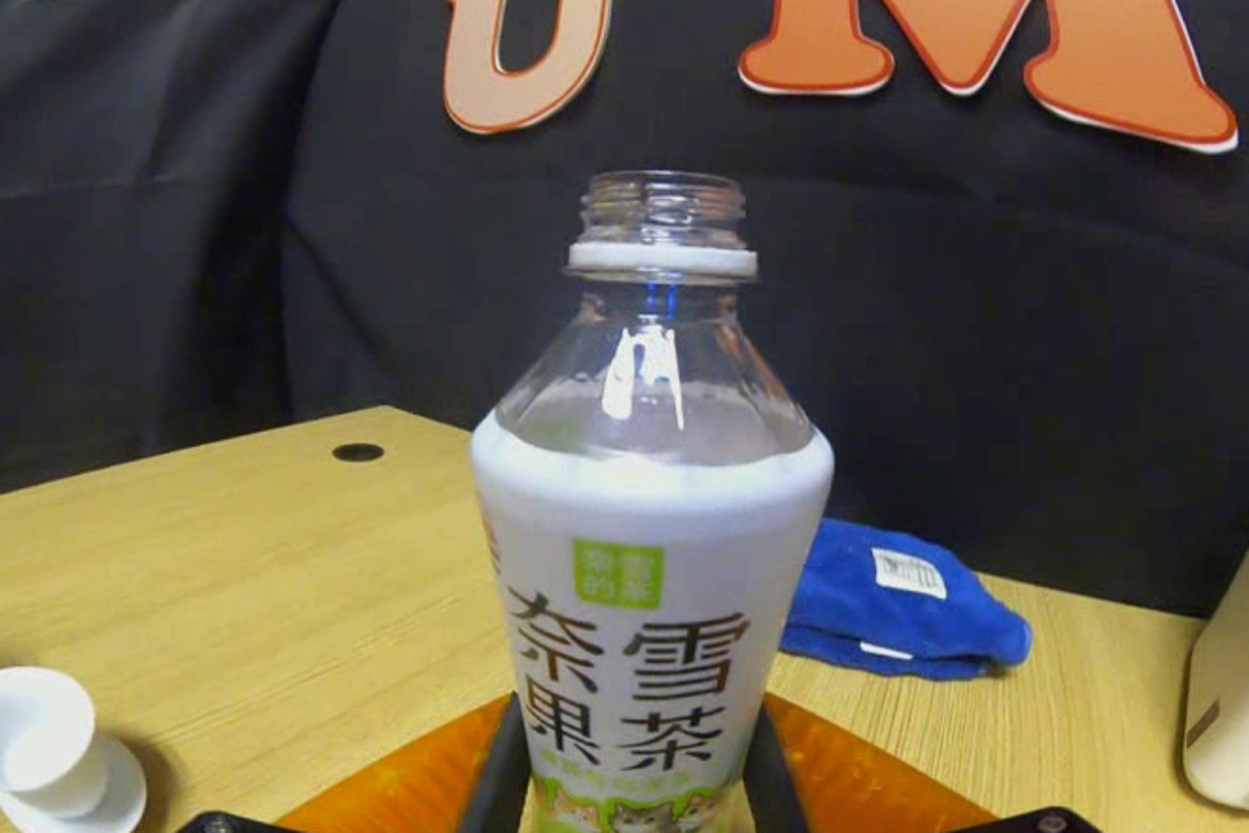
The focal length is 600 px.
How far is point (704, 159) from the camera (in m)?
0.420
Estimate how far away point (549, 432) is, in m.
0.079
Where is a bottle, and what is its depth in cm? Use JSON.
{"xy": [653, 460], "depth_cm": 7.5}
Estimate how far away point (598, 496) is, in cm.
7.3
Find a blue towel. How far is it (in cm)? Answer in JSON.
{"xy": [890, 635], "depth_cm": 30.5}
